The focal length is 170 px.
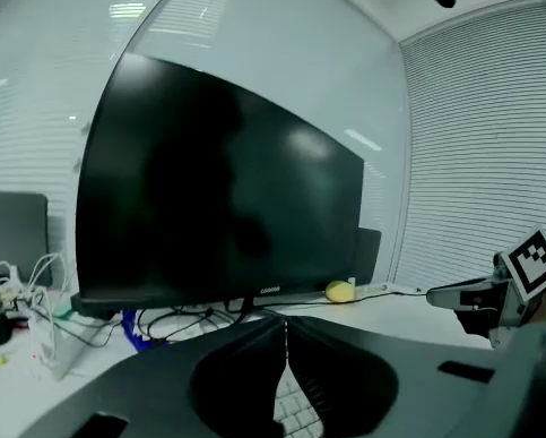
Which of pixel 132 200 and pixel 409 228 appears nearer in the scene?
pixel 132 200

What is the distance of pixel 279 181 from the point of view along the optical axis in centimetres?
31.6

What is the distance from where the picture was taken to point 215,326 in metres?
0.30

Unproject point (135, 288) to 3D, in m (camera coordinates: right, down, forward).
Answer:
(-0.192, 0.091, 0.191)

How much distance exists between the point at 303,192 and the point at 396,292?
627 millimetres

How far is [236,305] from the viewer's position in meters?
0.41

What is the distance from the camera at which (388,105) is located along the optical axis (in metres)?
0.69

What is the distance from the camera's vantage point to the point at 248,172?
0.919 feet

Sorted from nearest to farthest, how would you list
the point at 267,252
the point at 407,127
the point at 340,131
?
the point at 267,252 < the point at 340,131 < the point at 407,127

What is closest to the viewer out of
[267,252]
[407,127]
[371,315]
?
[267,252]

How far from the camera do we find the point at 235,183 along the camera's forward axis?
0.27 meters

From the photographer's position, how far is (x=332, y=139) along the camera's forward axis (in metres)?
0.40

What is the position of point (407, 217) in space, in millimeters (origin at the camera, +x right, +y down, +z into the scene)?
(702, -17, 744)

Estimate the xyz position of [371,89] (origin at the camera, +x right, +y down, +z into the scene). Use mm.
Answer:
(453, -629, 640)

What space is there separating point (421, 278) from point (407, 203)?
0.40m

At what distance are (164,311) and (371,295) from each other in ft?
2.13

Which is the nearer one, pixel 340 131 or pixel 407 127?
pixel 340 131

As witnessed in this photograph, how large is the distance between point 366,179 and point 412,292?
1.793 feet

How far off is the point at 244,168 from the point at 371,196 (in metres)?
0.62

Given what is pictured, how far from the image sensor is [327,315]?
411 millimetres

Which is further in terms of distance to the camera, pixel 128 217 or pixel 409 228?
pixel 409 228

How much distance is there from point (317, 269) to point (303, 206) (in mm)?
158

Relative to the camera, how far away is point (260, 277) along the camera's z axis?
0.30 metres
